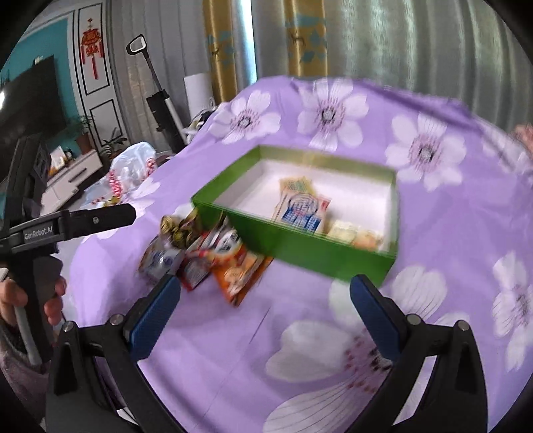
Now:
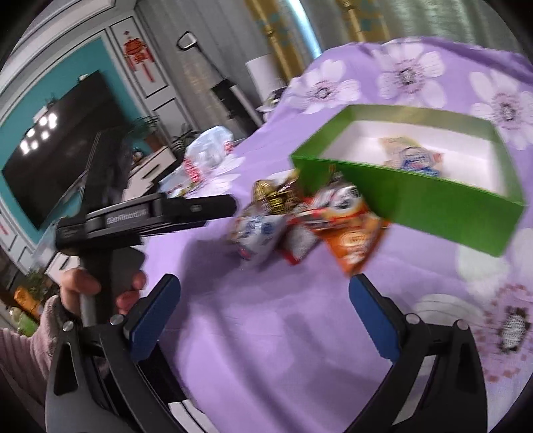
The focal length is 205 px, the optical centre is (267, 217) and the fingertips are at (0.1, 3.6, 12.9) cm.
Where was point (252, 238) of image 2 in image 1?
[156, 269]
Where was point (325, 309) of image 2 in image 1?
[212, 329]
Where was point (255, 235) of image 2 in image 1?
[158, 266]
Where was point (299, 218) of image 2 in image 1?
[190, 256]
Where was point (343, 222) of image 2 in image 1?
[224, 262]
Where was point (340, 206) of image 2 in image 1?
[222, 249]
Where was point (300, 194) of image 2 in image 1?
[198, 229]
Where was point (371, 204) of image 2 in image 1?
[253, 245]
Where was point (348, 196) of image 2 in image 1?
[229, 242]
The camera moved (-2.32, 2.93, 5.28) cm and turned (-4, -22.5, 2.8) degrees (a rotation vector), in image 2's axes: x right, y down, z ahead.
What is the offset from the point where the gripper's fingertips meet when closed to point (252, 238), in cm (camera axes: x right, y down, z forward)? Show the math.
In image 1: (156, 269)
Lens distortion: too large to triangulate
Estimated depth ~ 20.1 cm
Right of the camera = (x - centre x) * depth / focal length = (252 - 267) * 20.1 / 205 = -1.5 cm
Down from the camera = (y - centre y) * depth / focal length = (238 - 217) * 20.1 / 205 = 2.1 cm
From the fingertips = (right, down, depth) - fingertips = (-1.5, 2.1, 20.1) - (0.1, 3.6, 12.9) = (-1.6, -1.5, 7.2) cm
Between the fingers? no
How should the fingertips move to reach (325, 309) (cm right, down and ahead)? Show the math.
In image 1: (212, 329)
Lens distortion: too large to triangulate
Estimated depth ~ 15.6 cm
Right of the camera ~ 4.9 cm
Down from the camera ~ 7.7 cm
From the fingertips = (right, down, depth) - fingertips = (4.9, 7.7, 15.6) - (0.1, 3.6, 12.9) = (4.8, 4.1, 2.7) cm
Between the fingers? no
